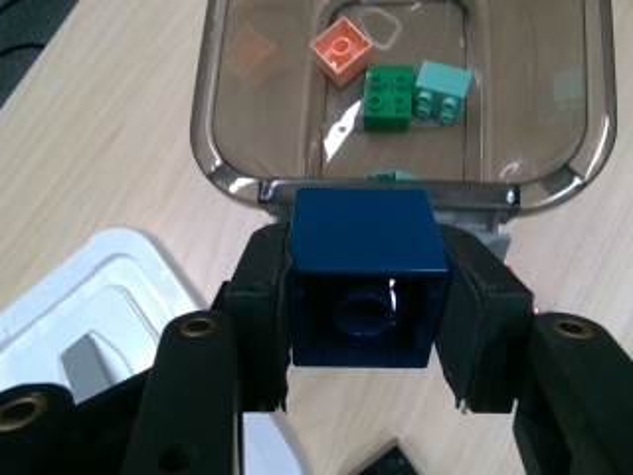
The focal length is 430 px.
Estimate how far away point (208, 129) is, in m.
0.178
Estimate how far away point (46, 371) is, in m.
0.297
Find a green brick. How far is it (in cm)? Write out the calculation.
Position in the image: (390, 78)
Edges: (388, 66), (388, 129)
Span in the image = 129 - 66 = 63 px
True span ≈ 4.3 cm
Depth = focal length × true span / span in the image = 430 × 4.3 / 63 = 29.3 cm
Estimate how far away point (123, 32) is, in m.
0.365
